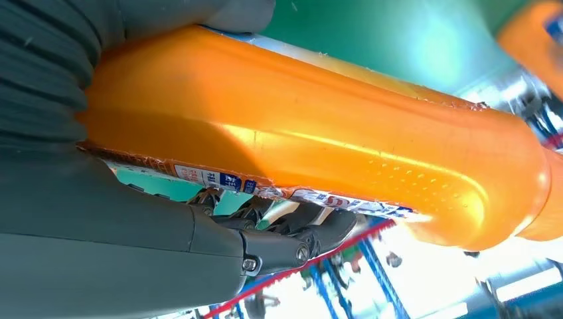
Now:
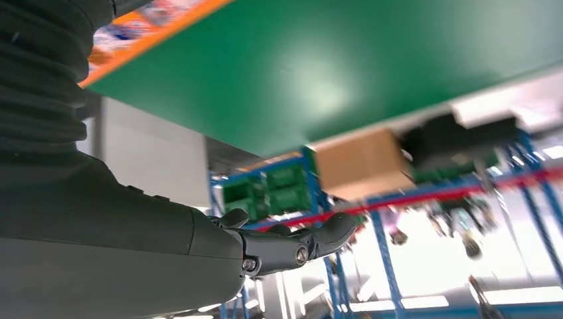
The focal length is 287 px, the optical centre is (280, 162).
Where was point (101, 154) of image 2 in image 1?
hidden
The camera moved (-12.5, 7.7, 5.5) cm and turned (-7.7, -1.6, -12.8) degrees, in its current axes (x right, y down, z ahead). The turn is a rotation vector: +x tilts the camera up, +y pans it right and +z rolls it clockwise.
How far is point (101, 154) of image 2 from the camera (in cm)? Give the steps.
Match in image 1: hidden, so can't triangulate
Depth by eye: about 103.6 cm
